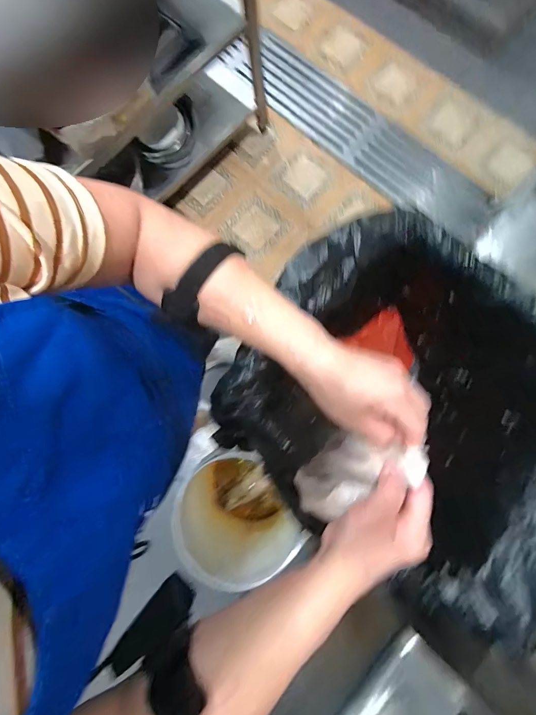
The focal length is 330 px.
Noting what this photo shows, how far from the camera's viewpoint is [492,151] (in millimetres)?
1221

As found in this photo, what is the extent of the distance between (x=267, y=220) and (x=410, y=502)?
1189 millimetres

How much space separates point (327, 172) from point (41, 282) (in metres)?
1.369

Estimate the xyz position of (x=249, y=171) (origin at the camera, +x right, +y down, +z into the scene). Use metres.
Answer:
(-0.075, -0.828, 1.312)

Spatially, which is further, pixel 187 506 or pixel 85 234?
pixel 187 506

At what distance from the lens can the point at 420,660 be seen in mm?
442

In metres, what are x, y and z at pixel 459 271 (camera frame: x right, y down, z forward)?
(0.328, -0.153, 0.520)

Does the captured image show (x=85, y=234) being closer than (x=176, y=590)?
Yes

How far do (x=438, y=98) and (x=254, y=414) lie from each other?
1608mm

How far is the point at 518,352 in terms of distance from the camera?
564 millimetres

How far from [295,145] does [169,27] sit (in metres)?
0.661

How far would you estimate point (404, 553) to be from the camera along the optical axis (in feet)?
0.966

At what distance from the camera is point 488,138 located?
119.5cm

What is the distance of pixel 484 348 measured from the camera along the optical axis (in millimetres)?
621

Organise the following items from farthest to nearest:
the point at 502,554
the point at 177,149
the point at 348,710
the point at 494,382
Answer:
the point at 177,149
the point at 494,382
the point at 502,554
the point at 348,710

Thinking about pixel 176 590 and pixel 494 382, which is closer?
pixel 176 590

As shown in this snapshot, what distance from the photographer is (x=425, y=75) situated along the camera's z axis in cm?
121.5

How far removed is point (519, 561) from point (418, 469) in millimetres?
329

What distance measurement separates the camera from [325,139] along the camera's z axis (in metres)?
1.283

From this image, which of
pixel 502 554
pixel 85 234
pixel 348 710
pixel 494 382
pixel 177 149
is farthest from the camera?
pixel 177 149

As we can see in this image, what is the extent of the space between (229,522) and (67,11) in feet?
4.903

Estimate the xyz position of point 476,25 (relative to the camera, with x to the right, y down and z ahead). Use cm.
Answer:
(94.7, -150.5, 118.6)

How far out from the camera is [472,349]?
0.646 m
